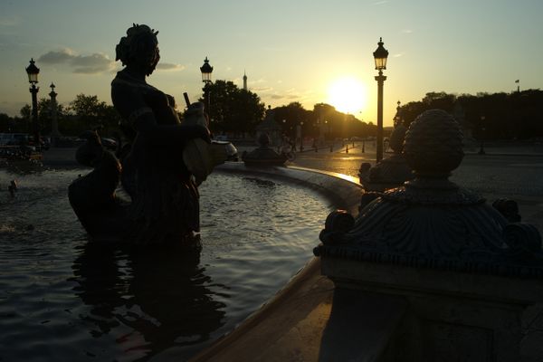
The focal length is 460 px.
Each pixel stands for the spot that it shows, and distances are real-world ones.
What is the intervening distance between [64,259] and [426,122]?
420 centimetres

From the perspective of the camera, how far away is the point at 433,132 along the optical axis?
2463mm

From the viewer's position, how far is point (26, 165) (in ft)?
66.8

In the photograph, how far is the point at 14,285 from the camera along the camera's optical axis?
4.22 m

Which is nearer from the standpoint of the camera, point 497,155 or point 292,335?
point 292,335

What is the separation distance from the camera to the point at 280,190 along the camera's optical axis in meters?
11.6

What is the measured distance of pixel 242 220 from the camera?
7398 mm

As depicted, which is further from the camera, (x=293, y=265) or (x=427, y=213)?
(x=293, y=265)

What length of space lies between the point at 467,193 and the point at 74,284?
3.47 metres

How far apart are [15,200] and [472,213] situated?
9831 millimetres

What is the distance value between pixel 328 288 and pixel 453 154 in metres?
1.30

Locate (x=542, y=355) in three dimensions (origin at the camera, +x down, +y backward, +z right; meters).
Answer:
(1.02, -2.68, 1.58)

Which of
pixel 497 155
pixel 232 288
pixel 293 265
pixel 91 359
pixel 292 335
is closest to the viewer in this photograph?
pixel 292 335

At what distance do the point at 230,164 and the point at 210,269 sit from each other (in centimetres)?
1349

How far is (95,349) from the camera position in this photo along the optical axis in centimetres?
299

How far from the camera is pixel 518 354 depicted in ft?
7.13

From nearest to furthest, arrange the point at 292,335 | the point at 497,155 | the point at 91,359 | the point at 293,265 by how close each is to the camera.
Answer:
the point at 292,335 < the point at 91,359 < the point at 293,265 < the point at 497,155

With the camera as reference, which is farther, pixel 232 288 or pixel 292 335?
pixel 232 288

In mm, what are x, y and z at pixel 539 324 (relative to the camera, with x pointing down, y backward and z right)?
(986, -3162, 1845)

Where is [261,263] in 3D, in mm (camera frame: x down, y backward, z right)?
(883, -4902, -101)

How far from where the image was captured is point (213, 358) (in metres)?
2.39

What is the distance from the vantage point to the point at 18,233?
21.0 feet

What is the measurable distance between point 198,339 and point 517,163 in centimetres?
2685
